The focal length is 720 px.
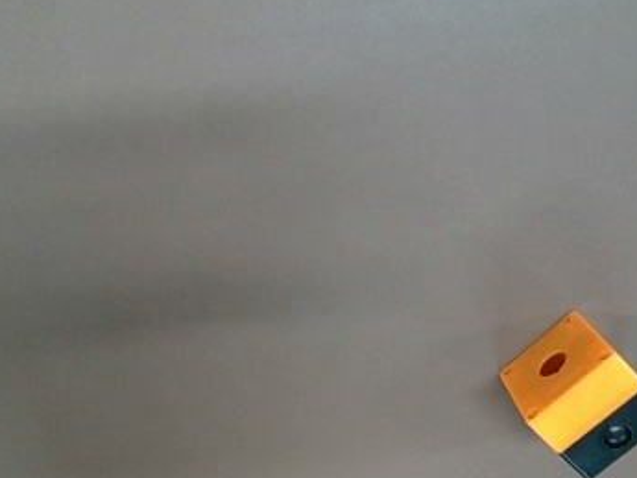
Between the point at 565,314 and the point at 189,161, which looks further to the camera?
the point at 565,314

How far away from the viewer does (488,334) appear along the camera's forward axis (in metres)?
0.51

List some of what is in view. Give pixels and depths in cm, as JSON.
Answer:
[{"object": "orange block", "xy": [571, 386], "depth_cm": 44.2}]

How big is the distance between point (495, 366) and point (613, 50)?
0.22 metres

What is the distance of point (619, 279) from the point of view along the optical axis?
1.627 ft

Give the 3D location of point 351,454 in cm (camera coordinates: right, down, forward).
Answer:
(2.5, 16.5, 53.1)

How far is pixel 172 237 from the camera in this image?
484 millimetres

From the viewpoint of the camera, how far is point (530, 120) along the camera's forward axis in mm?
467

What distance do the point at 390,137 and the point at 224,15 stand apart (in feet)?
0.41

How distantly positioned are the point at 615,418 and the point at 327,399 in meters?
0.20

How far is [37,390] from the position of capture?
20.20 inches

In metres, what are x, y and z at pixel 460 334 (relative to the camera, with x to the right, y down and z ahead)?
(0.101, 0.069, 0.506)

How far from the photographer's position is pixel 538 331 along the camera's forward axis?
506 millimetres

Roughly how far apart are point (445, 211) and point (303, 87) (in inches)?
4.84

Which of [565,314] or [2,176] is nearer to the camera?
[2,176]

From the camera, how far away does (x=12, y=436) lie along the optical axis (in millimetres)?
523

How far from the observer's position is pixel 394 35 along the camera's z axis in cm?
45.2
